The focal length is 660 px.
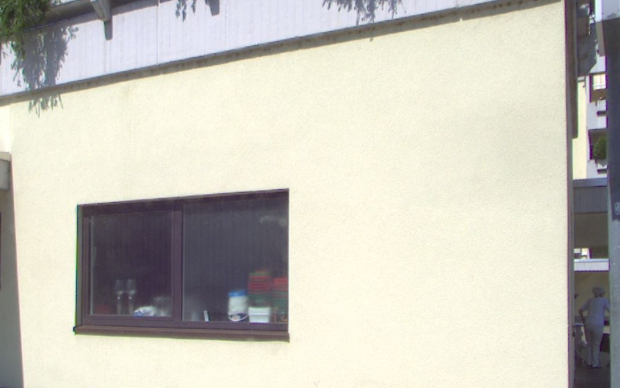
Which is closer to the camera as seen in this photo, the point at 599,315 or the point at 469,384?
the point at 469,384

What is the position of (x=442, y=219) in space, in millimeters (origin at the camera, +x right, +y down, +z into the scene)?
(1251, 248, 6555)

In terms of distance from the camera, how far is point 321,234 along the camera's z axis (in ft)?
22.9

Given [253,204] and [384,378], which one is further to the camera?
[253,204]

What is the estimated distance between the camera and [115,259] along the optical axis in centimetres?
1008

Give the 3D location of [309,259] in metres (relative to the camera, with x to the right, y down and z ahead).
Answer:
(-0.01, 0.67, 6.98)

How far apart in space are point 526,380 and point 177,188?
4200mm

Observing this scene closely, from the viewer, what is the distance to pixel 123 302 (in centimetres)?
817

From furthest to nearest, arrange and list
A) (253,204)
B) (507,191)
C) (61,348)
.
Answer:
(61,348), (253,204), (507,191)

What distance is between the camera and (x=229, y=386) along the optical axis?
23.3 feet

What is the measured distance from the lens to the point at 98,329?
7.78 metres

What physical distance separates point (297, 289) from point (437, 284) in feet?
4.71

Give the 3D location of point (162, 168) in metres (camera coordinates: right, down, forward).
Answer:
(-1.75, -0.30, 7.79)

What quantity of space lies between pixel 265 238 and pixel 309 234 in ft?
1.89

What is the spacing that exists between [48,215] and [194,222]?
2.20 metres

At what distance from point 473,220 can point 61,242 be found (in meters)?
5.06

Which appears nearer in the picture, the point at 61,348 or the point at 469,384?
the point at 469,384

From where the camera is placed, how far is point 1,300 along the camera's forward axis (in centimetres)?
850

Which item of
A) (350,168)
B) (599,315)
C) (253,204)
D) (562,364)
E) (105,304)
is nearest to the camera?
(562,364)

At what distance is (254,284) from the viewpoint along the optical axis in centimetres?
735

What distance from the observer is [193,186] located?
7.62 m

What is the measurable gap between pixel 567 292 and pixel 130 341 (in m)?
4.76

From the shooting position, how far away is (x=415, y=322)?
21.3ft
